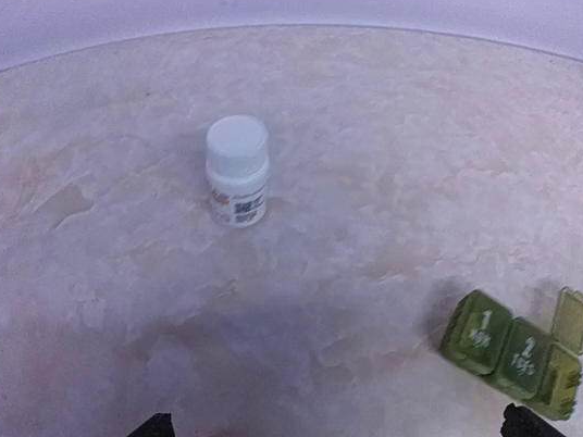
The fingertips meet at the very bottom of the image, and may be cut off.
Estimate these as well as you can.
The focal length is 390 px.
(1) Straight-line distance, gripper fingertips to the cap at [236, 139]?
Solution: It measures 5.3 in.
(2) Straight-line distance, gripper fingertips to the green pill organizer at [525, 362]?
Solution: It measures 5.1 in.
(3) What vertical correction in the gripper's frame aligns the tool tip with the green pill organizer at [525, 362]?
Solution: Move 1.8 in down.
